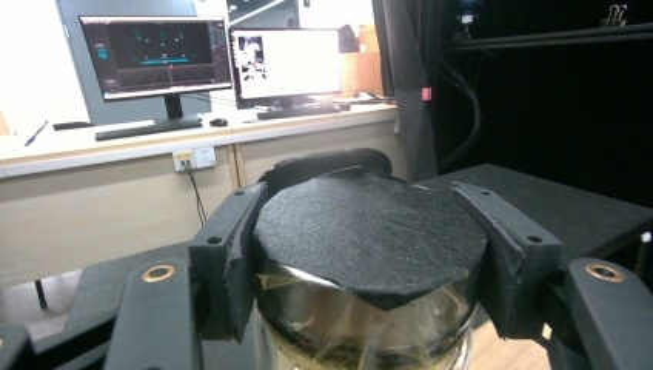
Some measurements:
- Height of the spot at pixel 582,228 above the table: 0.000 metres
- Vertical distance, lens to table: 0.163 metres
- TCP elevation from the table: 0.111 metres
